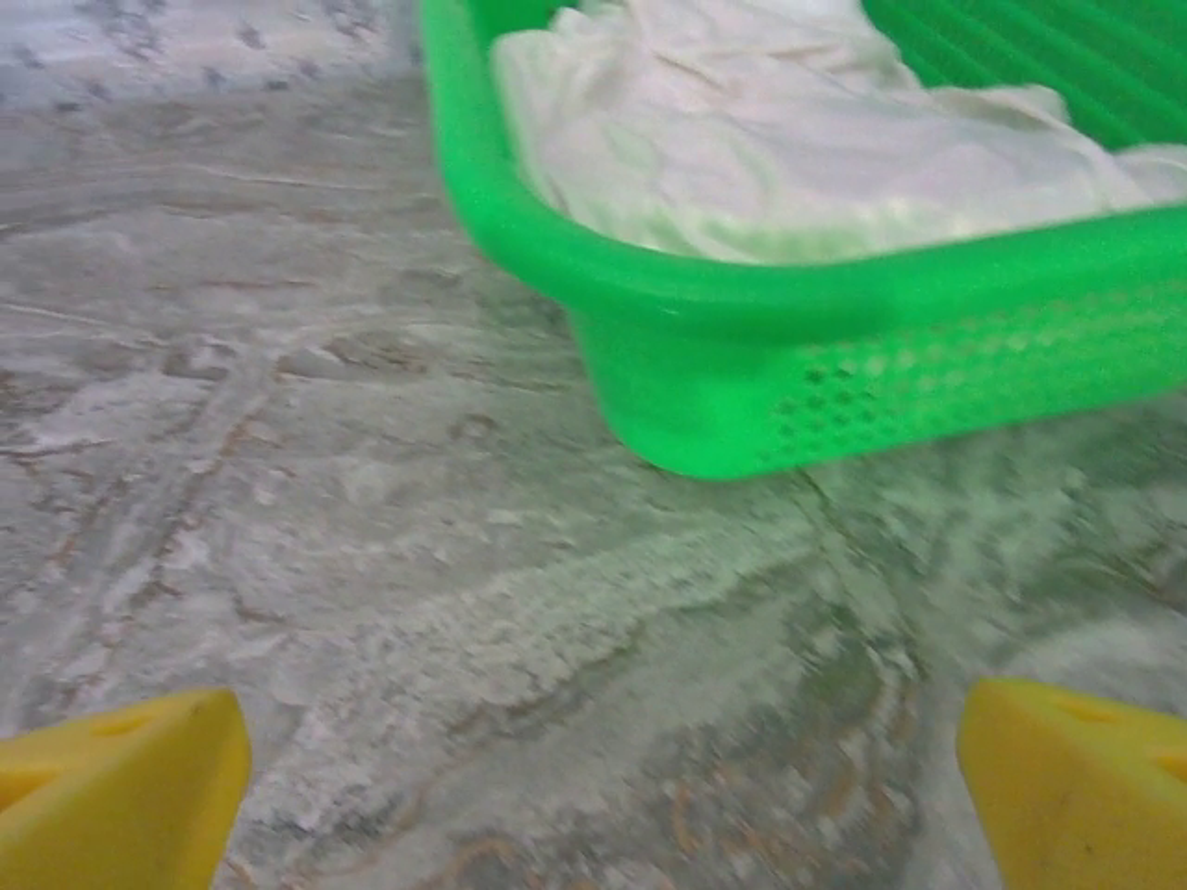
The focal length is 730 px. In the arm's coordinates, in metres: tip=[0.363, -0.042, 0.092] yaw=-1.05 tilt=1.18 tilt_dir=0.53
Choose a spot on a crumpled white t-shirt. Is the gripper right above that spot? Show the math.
Crumpled white t-shirt: pixel (779, 149)
Where the gripper would land: (613, 862)
Error right in the image ≈ 0.061 m
Error up in the image ≈ 0.191 m
Image right, in the arm's axes = (cos(yaw), sin(yaw)) = (cos(-1.05), sin(-1.05)) = (0.498, -0.867)
Image up, in the arm's axes = (-sin(yaw), cos(yaw)) = (0.867, 0.498)
Move = error right × image right + error up × image up = 0.061 × (0.498, -0.867) + 0.191 × (0.867, 0.498) = (0.196, 0.042) m
Target = tip + move = (0.363, -0.042) + (0.196, 0.042) = (0.559, 0.000) m
Length of the move = √(0.196² + 0.042²) = 0.200 m
Lined up (within 0.02 m)? 0.200 ≥ 0.02, so no
